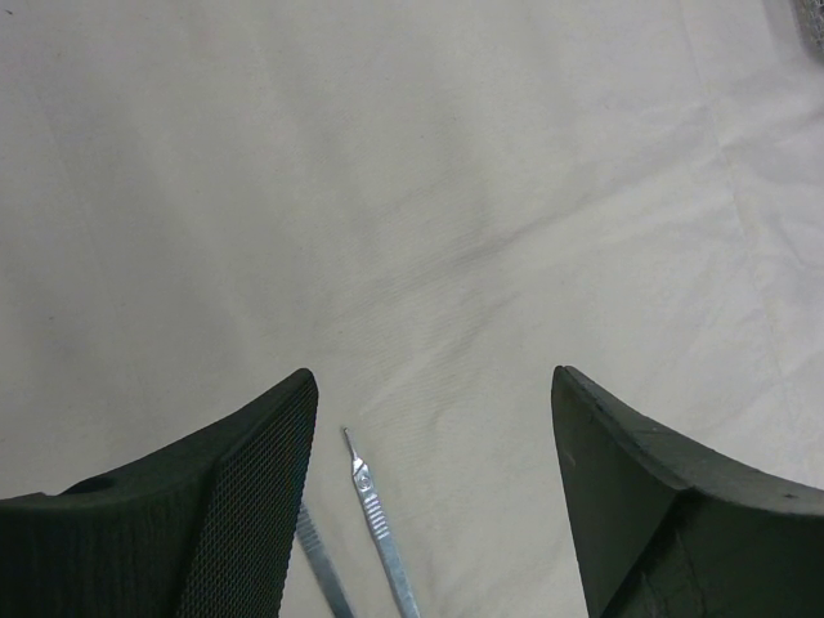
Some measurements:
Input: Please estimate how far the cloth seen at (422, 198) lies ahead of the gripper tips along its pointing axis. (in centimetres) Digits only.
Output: 14.5
